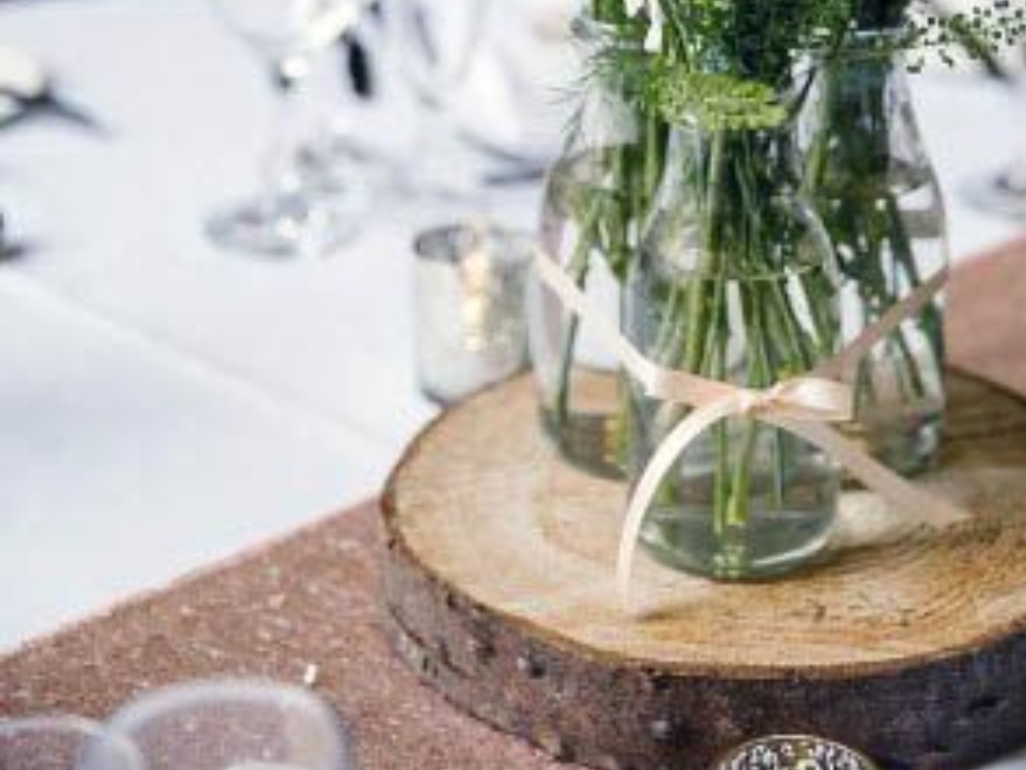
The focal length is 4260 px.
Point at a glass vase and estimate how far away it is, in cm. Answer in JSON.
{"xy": [733, 334], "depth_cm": 142.5}
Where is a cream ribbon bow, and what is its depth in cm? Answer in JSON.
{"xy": [765, 404], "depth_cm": 140.4}
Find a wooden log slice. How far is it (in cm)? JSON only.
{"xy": [754, 645], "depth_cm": 138.6}
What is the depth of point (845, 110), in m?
1.450
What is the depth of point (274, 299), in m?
1.731
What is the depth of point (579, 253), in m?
1.466
